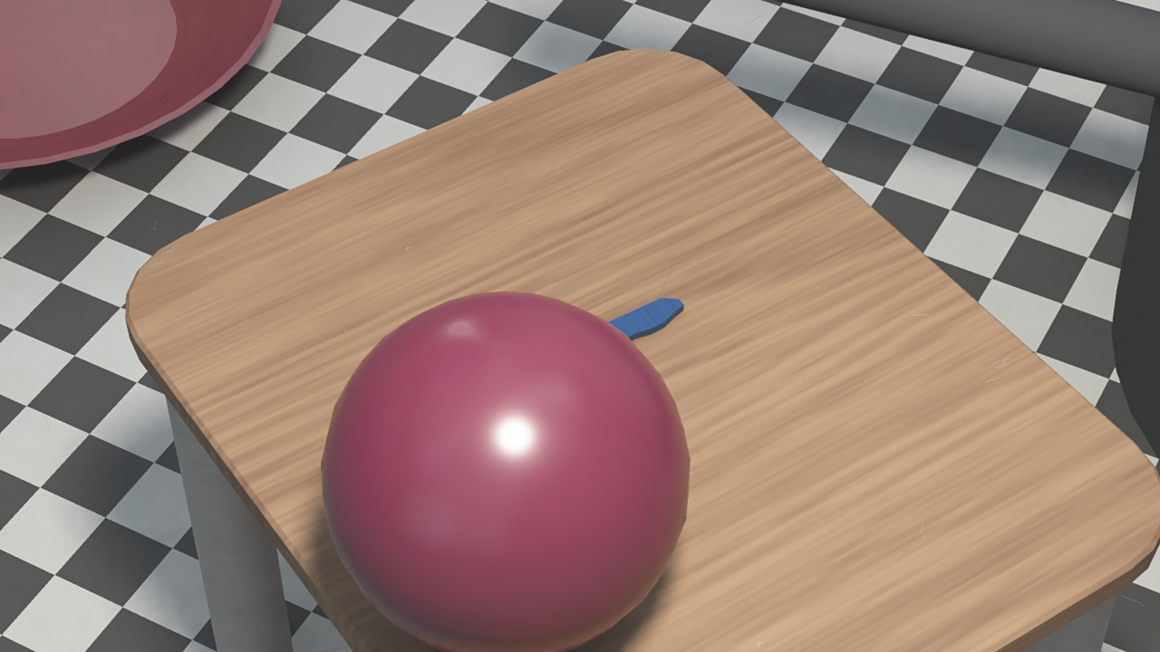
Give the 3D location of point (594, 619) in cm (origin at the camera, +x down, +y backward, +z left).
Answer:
(5.1, -39.2, -0.2)

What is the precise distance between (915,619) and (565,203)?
134 mm

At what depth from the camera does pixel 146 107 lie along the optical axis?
729mm

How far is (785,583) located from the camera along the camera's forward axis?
43.3 cm

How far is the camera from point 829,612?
428 mm

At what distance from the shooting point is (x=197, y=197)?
2.338 ft

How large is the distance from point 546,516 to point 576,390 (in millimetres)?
22

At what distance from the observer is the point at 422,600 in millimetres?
386

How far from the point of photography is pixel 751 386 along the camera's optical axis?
0.469 meters

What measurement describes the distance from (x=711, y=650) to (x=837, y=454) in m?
0.056

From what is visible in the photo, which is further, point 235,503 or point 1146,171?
point 1146,171

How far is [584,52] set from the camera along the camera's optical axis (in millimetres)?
762

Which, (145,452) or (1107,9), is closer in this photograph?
(1107,9)

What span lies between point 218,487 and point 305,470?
0.073 meters

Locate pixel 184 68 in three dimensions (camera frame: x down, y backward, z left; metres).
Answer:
(-0.085, -0.744, 0.130)

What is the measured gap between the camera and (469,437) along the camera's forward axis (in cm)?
37.7

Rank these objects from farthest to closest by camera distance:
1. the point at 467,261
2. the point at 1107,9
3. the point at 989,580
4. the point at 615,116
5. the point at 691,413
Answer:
the point at 1107,9 → the point at 615,116 → the point at 467,261 → the point at 691,413 → the point at 989,580

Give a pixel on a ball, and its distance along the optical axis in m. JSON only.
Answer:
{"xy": [505, 474], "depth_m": 0.375}
